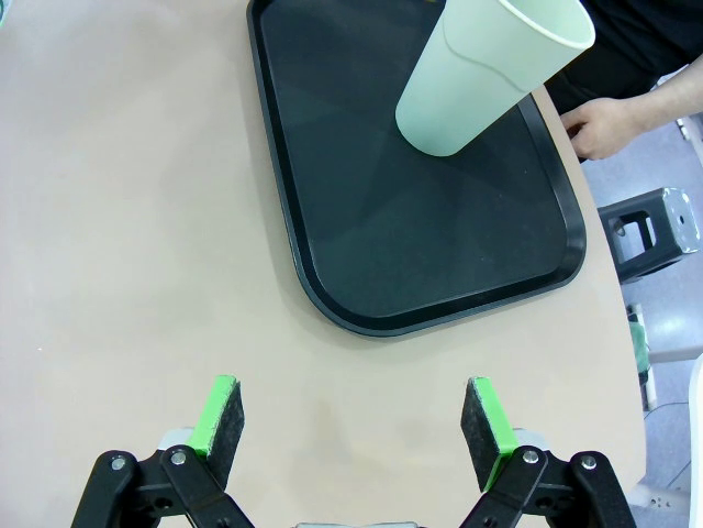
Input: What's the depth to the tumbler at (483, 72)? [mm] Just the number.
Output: 206
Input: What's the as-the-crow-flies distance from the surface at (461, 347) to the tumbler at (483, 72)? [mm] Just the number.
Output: 194
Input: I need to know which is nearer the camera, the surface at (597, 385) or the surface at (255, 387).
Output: surface at (255, 387)
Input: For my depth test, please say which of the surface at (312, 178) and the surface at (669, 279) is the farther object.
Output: surface at (669, 279)
